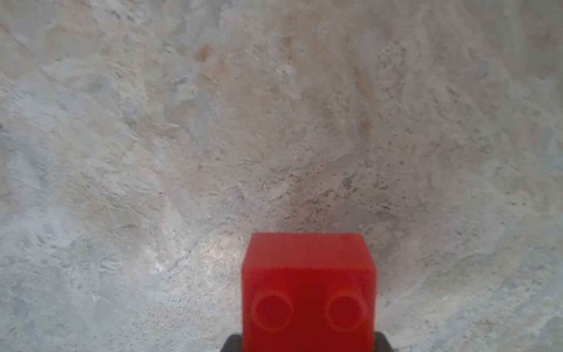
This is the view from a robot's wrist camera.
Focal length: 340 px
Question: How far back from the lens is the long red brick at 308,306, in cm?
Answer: 8.9 centimetres

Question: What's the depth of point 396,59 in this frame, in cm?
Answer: 10.0 centimetres

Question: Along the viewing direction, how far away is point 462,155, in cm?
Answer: 10.6 centimetres

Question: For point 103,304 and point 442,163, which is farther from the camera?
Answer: point 103,304

